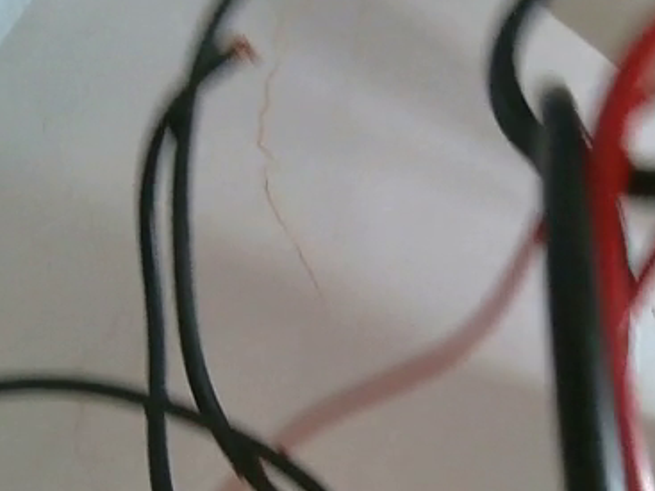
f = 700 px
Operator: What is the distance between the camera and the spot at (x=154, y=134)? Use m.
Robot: The depth is 0.320 m.
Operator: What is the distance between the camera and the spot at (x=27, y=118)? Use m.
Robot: The depth is 0.313 m.
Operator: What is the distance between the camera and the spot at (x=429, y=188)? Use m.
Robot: The depth is 0.366 m.
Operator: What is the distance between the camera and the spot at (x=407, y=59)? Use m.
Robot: The depth is 0.421 m.
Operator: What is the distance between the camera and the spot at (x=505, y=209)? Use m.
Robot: The depth is 0.376 m.
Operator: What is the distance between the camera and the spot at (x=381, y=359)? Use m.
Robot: The depth is 0.299 m.
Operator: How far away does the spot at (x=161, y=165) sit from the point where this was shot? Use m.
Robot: Around 0.319 m.
